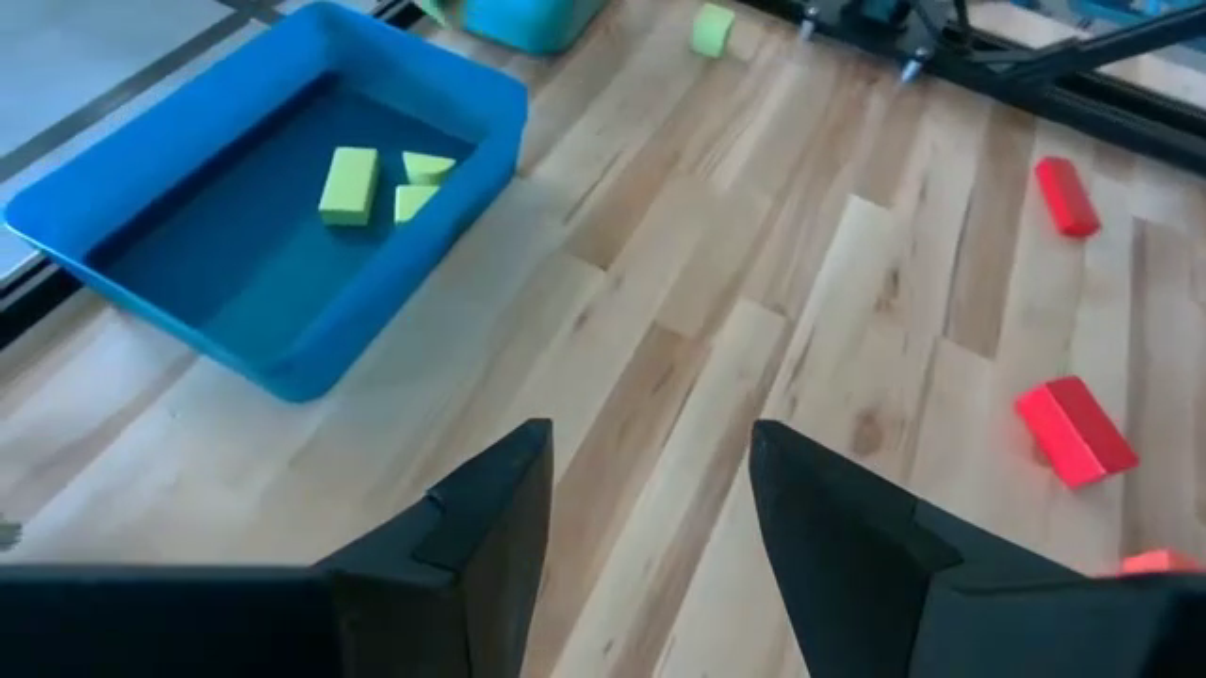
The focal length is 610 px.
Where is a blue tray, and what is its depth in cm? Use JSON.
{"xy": [174, 215], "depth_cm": 40.5}
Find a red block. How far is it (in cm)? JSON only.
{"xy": [1086, 449], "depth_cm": 35.8}
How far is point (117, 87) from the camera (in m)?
1.72
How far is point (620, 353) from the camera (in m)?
0.39
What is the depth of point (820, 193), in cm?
48.5
